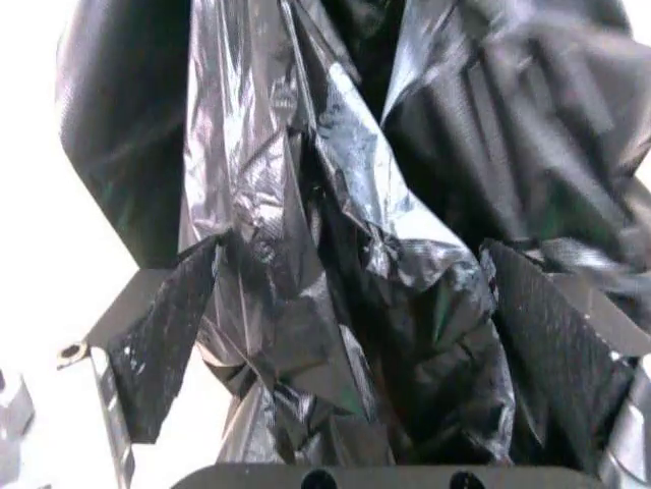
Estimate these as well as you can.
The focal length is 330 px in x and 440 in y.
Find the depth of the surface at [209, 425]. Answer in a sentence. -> Measured from the camera, the surface at [209, 425] is 39.6 centimeters away.
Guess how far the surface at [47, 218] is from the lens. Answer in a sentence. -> The distance between the lens and the surface at [47, 218] is 27.0 centimeters.
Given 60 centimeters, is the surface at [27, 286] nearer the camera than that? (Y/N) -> Y
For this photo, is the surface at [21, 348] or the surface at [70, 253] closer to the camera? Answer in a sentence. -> Out of the surface at [21, 348] and the surface at [70, 253], closest to the camera is the surface at [70, 253].
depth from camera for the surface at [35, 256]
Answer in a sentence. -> The depth of the surface at [35, 256] is 28.7 centimeters.
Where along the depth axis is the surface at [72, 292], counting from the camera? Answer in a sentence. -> The range from the camera to the surface at [72, 292] is 30.7 centimeters.
